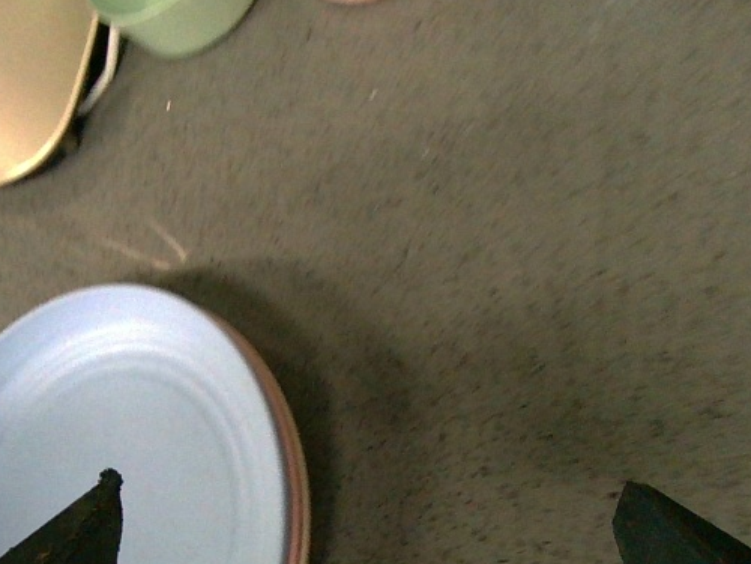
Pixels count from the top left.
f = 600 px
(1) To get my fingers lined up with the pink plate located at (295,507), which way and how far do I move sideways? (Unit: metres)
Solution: 0.015 metres left
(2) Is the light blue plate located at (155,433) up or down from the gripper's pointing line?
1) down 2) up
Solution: 1
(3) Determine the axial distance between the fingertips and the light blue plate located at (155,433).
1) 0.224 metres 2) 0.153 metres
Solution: 2
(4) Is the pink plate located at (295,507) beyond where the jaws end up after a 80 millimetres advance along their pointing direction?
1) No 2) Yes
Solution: 2
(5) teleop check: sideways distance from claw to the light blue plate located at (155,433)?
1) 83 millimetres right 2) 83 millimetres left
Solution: 2
